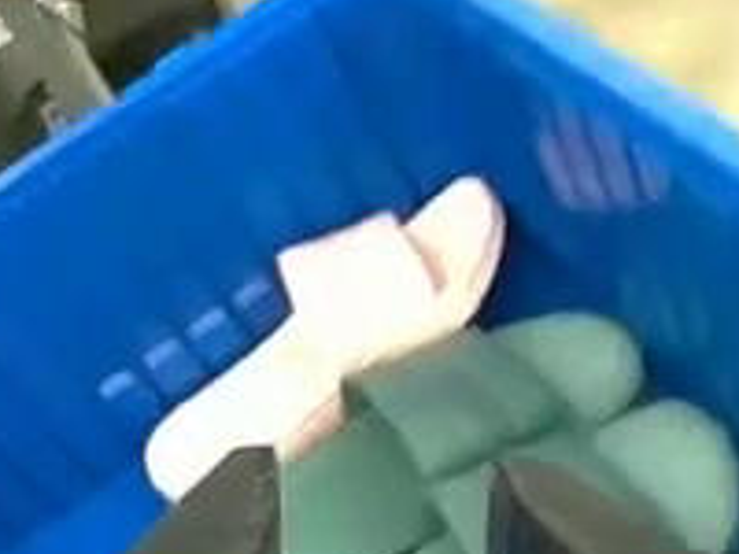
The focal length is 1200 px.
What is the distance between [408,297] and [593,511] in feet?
1.77

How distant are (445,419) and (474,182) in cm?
17.1

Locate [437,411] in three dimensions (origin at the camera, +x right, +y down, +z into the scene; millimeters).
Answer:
(31, 63, 563)

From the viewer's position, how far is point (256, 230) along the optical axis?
0.69 meters

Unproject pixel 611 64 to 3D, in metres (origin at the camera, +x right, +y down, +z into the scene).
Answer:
(0.095, -0.084, 0.484)

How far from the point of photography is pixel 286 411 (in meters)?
0.60

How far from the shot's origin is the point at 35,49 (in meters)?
1.75

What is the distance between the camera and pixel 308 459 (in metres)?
0.60

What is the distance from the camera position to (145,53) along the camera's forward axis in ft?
6.74

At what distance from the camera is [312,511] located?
0.57 metres

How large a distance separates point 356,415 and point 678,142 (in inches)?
9.35

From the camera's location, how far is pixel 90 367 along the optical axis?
2.263ft

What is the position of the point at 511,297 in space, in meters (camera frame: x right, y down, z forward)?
(0.080, 0.012, 0.694)

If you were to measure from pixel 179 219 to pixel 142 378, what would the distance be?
0.330 feet

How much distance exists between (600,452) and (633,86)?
173 mm

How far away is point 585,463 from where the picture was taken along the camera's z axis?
1.771 ft

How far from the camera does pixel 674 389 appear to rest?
59.6cm

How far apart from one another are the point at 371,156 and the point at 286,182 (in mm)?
52
